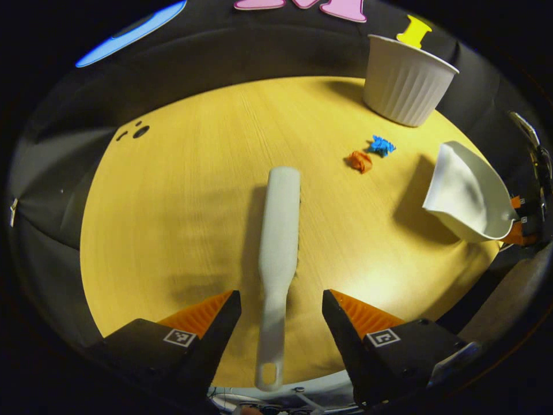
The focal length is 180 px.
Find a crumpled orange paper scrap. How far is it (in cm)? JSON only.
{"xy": [360, 161], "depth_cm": 21.8}
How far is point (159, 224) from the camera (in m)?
0.205
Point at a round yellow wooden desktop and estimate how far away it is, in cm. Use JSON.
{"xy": [180, 202], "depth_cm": 21.7}
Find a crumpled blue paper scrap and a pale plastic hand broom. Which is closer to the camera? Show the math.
Crumpled blue paper scrap: at (382, 146), depth ≈ 22.9 cm
Pale plastic hand broom: at (278, 242), depth ≈ 13.8 cm
Comparison: 13.8 < 22.9
Closer: pale plastic hand broom
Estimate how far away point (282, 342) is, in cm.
10.3
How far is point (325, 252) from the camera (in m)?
0.186
